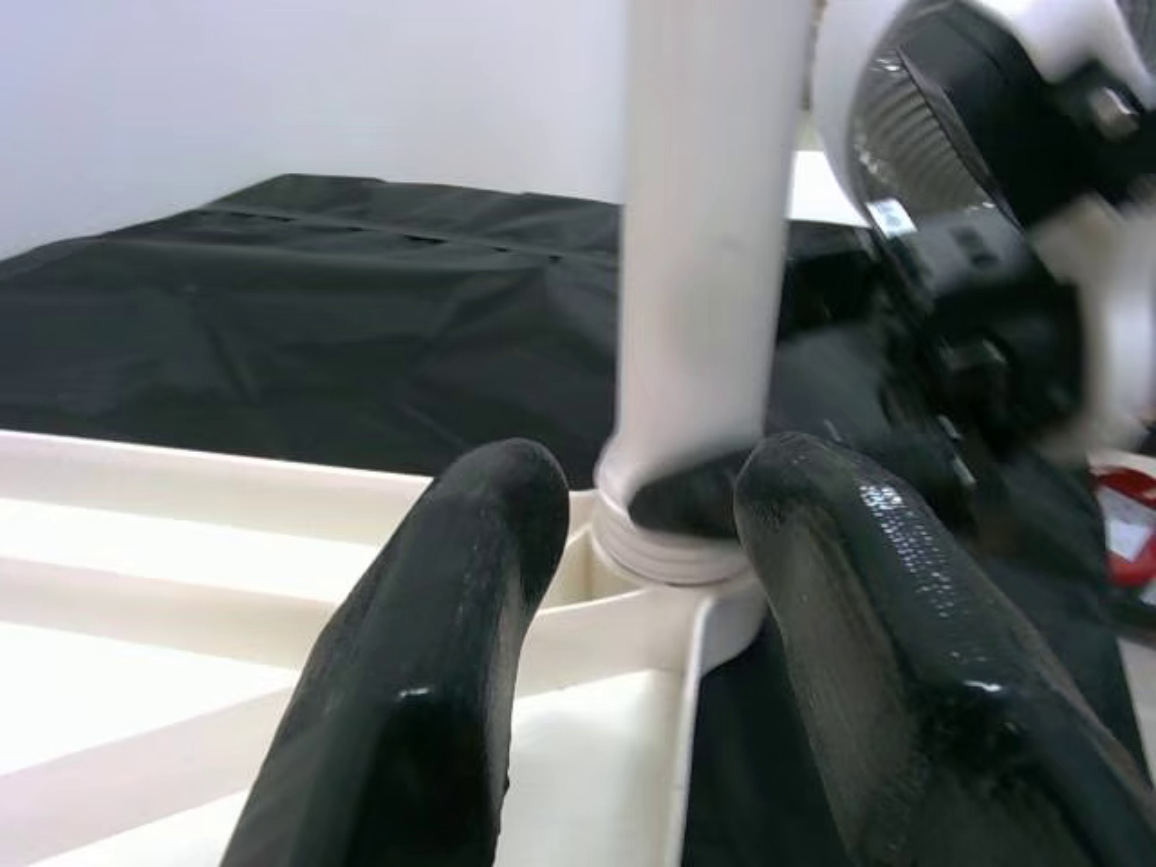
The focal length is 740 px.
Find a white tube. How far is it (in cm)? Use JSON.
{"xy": [719, 64], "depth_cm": 13.8}
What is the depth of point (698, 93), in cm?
14.3
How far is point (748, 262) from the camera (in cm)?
16.1
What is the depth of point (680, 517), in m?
0.181
